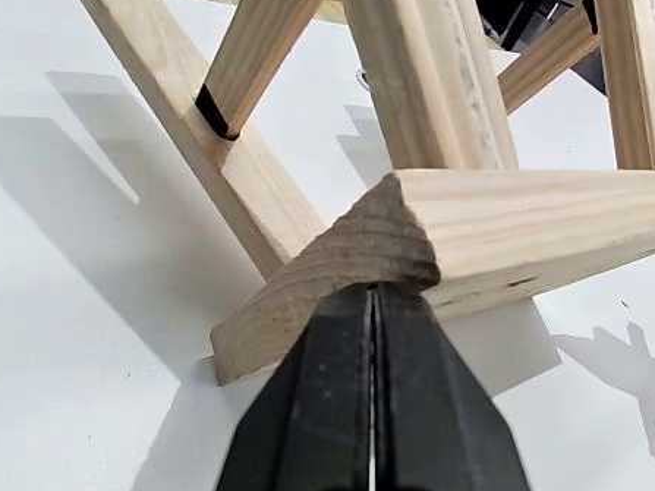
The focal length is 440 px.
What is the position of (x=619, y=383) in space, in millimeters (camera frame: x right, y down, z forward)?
(212, 100, 295)

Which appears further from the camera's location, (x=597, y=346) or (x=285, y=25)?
(x=597, y=346)

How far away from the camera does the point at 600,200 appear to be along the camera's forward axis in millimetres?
124

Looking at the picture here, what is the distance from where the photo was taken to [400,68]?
12.4 centimetres

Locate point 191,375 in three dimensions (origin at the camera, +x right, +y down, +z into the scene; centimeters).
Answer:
(-5.9, 5.7, 19.6)

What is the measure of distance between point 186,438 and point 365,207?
0.13 meters

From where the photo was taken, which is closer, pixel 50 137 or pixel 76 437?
pixel 76 437

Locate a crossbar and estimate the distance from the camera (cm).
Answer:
(263, 28), 18.8 cm

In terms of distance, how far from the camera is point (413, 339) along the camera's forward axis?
69mm

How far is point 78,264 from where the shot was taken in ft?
0.71

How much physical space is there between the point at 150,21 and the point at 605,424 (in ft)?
1.19

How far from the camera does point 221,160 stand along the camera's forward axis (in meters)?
0.22

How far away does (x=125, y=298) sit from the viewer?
0.696ft

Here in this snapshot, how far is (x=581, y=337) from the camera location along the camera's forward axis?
31.5 cm

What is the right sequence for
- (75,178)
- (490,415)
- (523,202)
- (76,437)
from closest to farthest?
(490,415) < (523,202) < (76,437) < (75,178)

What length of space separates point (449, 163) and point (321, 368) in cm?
7.4

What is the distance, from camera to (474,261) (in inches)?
3.39

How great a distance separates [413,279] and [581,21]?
9.21 inches
